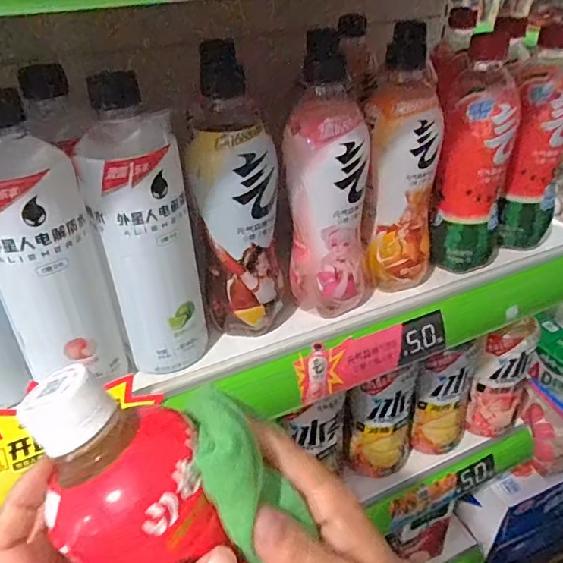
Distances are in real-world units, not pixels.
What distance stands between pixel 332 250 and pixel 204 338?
0.126m

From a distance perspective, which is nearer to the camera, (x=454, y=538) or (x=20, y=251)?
(x=20, y=251)

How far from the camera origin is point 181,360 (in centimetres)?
39.7

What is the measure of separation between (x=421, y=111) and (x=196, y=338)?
24.8cm

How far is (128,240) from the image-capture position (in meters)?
0.334

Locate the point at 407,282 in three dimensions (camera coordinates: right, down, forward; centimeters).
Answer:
(11.6, 0.1, 46.8)

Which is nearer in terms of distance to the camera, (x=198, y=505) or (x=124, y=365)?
(x=198, y=505)

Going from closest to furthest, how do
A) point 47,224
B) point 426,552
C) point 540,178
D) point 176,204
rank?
point 47,224
point 176,204
point 540,178
point 426,552

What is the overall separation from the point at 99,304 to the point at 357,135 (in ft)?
0.725

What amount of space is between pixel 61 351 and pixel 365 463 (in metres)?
0.441

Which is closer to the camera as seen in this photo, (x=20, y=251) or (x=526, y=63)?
(x=20, y=251)

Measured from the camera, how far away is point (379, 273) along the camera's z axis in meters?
0.466

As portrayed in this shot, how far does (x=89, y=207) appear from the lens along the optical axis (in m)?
0.331

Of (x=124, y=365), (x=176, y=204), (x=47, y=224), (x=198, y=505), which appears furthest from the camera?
(x=124, y=365)

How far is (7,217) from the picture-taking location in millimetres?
290

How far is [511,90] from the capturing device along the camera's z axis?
41.7cm

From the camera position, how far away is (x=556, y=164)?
47.8 cm

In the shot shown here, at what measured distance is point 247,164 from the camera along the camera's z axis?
345 millimetres

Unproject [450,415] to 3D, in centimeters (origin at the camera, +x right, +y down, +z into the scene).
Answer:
(21.6, 17.1, 64.7)

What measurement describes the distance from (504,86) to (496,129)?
37 mm

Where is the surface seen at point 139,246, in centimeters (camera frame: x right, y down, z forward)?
(-9.4, -2.3, 33.6)

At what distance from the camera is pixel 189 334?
15.46 inches

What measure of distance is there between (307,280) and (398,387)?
21.3 centimetres
